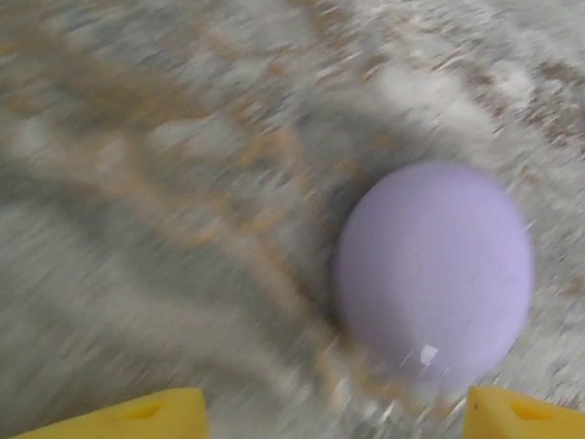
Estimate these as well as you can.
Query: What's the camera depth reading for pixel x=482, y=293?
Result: 4.3 in.
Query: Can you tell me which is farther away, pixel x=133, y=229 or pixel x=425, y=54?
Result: Pixel x=425, y=54.
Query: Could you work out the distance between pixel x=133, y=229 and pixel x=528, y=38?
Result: 4.9 in.
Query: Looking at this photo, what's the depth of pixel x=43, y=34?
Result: 3.5 in.
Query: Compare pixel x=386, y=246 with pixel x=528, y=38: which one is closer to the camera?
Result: Pixel x=386, y=246.
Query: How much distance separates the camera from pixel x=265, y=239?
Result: 4.2 in.
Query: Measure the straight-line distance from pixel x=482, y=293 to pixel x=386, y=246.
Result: 1.1 in.
